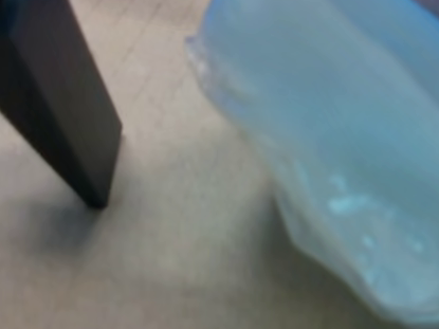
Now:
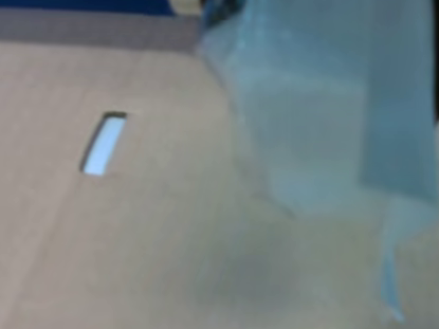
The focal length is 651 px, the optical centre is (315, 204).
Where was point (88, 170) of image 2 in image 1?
out of view
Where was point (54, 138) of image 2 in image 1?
out of view
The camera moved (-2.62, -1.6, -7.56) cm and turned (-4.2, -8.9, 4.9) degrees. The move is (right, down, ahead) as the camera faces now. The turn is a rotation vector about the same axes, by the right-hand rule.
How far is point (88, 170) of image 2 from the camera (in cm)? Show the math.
Same point in image 1: out of view, so can't triangulate
Estimated depth ≈ 20.9 cm
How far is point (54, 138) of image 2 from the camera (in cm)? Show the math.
Same point in image 1: out of view, so can't triangulate
Estimated depth ≈ 21.7 cm
